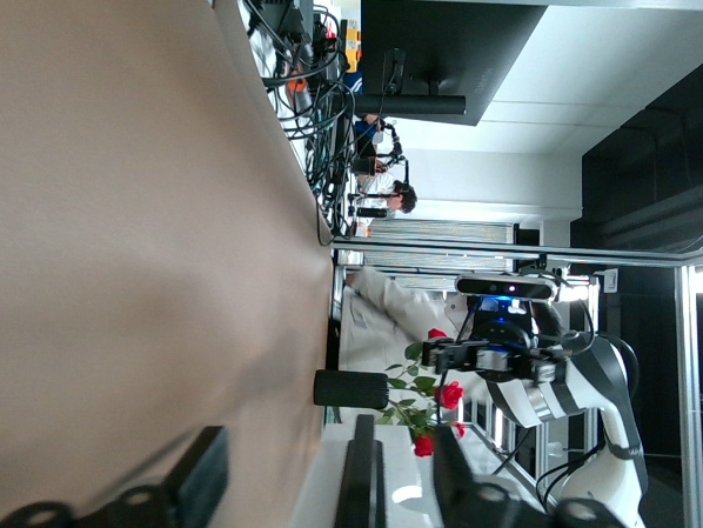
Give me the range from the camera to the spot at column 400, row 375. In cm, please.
147.1 cm.
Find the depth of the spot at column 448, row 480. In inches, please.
4.8 in.
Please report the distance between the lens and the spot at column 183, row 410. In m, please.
0.365 m.
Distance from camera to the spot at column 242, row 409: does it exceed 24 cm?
Yes.
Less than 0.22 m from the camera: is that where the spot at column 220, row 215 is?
No.
